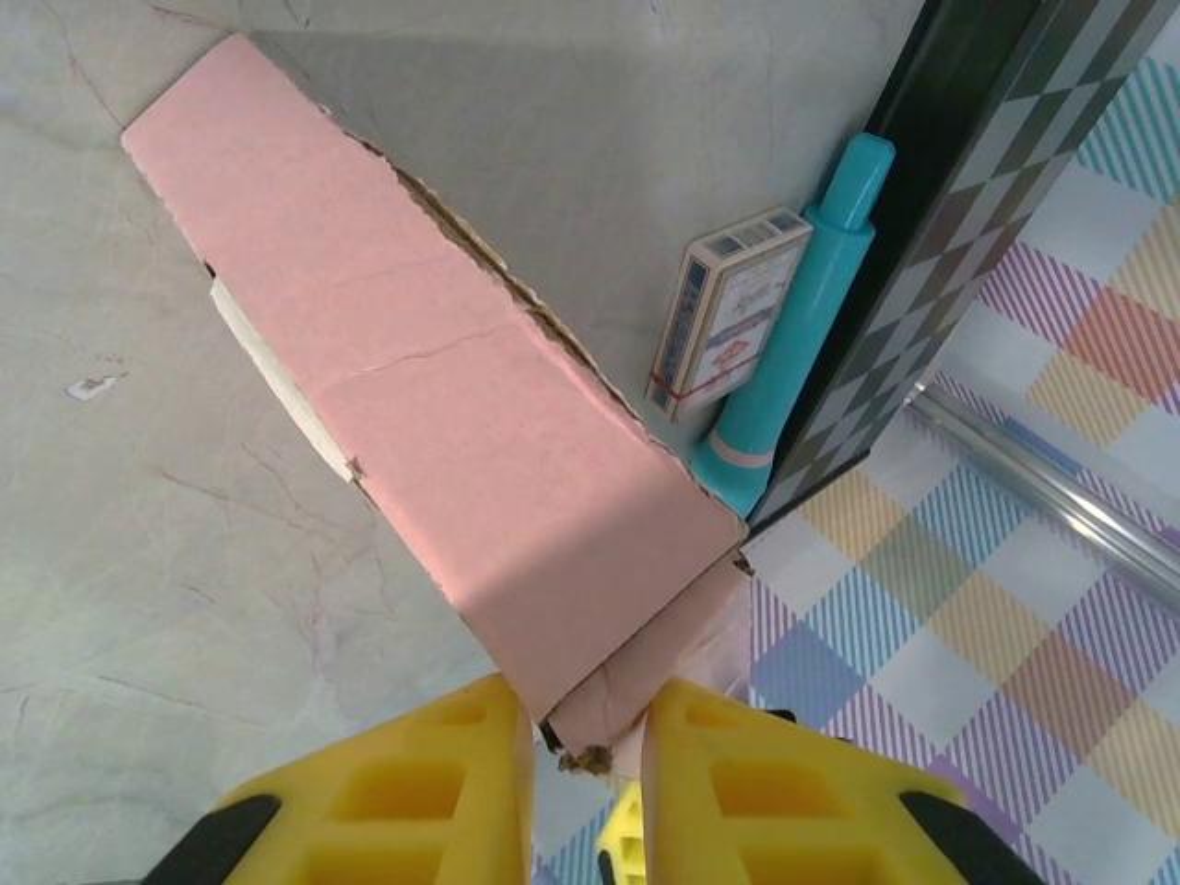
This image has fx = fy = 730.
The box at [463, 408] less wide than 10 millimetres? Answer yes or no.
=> no
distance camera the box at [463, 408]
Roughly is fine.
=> about 91 millimetres
